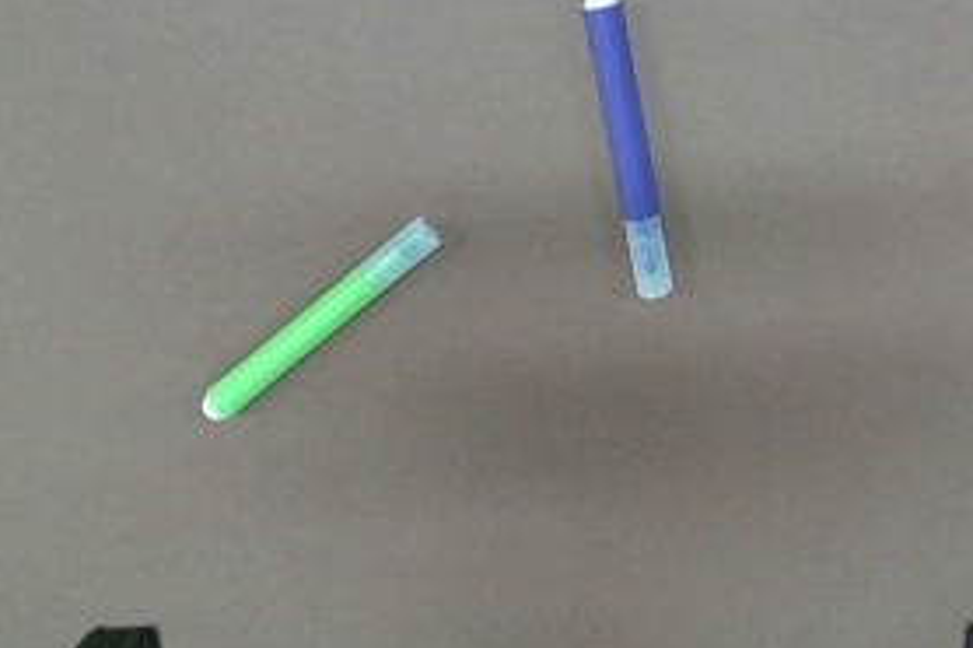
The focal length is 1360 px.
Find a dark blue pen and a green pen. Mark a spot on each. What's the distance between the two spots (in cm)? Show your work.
Dark blue pen: at (607, 15), depth: about 56.0 cm
Green pen: at (295, 341), depth: about 59.4 cm
Gap across the image: about 19.6 cm
Depth gap = 59.4 - 56.0 = 3.4 cm
Distance = sqrt(gap across the image^2 + depth gap^2) = sqrt(19.6^2 + 3.4^2) = 19.9 cm
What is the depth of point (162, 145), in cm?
58.7
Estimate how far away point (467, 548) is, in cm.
62.4
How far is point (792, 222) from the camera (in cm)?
58.6
